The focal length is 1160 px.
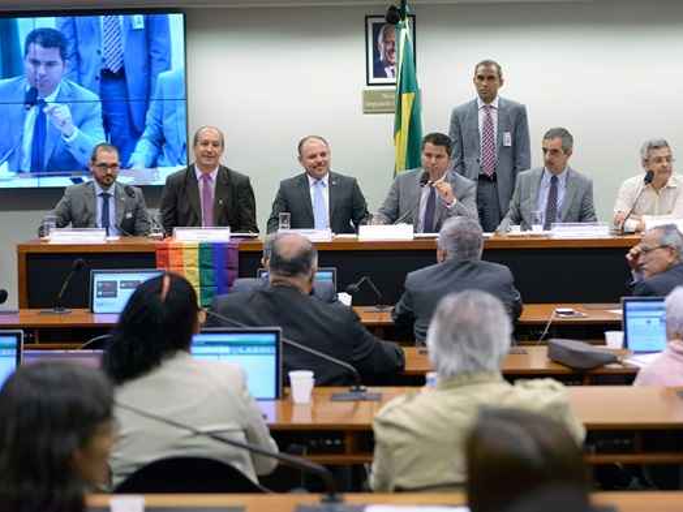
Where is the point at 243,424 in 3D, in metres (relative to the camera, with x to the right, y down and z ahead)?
(-0.27, 0.46, 3.16)

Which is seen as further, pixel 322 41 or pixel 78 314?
pixel 322 41

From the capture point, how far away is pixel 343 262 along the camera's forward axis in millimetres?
7075

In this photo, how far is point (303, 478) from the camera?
13.2ft

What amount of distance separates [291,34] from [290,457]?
23.9 ft

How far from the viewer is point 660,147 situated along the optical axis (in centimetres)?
772

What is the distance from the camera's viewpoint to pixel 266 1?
9.51m

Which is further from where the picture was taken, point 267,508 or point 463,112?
point 463,112

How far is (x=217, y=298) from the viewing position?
458 centimetres

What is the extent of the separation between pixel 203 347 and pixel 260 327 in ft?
0.75

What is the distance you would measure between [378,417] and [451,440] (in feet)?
0.67

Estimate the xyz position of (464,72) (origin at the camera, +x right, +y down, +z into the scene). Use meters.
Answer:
(1.02, -1.52, 9.64)

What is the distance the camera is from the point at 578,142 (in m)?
9.73

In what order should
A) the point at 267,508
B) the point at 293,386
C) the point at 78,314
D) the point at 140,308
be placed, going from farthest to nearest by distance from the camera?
the point at 78,314
the point at 293,386
the point at 140,308
the point at 267,508

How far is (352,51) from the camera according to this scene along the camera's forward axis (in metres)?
9.60

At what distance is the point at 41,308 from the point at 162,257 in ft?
2.82

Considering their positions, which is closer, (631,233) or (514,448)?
(514,448)

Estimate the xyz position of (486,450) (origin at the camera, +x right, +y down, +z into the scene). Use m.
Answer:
(0.17, 0.23, 1.39)

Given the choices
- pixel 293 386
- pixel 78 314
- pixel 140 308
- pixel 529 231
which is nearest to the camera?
pixel 140 308

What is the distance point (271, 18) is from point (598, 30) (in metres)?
2.72

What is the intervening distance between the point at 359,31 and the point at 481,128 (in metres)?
1.46

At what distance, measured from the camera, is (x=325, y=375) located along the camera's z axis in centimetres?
427

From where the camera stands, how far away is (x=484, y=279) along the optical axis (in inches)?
210
